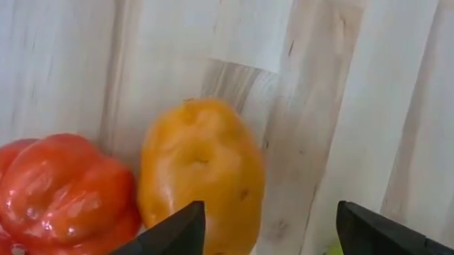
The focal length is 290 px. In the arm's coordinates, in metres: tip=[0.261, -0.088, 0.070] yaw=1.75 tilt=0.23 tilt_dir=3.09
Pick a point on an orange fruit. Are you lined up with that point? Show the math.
Orange fruit: at (203, 181)
Spot straight below the gripper: (262, 190)
Error right in the image ≈ -0.028 m
Error up in the image ≈ 0.007 m
Image right, in the arm's axes = (cos(yaw), sin(yaw)) = (cos(1.75), sin(1.75)) = (-0.178, 0.984)
Image up, in the arm's axes = (-sin(yaw), cos(yaw)) = (-0.984, -0.178)
Move = error right · image right + error up · image up = -0.028 · (-0.178, 0.984) + 0.007 · (-0.984, -0.178) = (-0.002, -0.029) m
Goal = tip + move = (0.261, -0.088) + (-0.002, -0.029) = (0.259, -0.117) m
Distance to move = √((-0.002)² + (-0.029)²) = 0.029 m
Lined up (within 0.02 m)? 0.029 ≥ 0.02, so no
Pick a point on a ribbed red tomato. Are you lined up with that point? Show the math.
Ribbed red tomato: at (45, 204)
Spot straight below the gripper: (262, 190)
Error right in the image ≈ -0.096 m
Error up in the image ≈ -0.001 m
Image right, in the arm's axes = (cos(yaw), sin(yaw)) = (cos(1.75), sin(1.75)) = (-0.178, 0.984)
Image up, in the arm's axes = (-sin(yaw), cos(yaw)) = (-0.984, -0.178)
Move = error right · image right + error up · image up = -0.096 · (-0.178, 0.984) + (-0.001) · (-0.984, -0.178) = (0.018, -0.094) m
Goal = tip + move = (0.261, -0.088) + (0.018, -0.094) = (0.279, -0.182) m
Distance to move = √(0.018² + (-0.094)²) = 0.096 m
Lined up (within 0.02 m)? 0.096 ≥ 0.02, so no
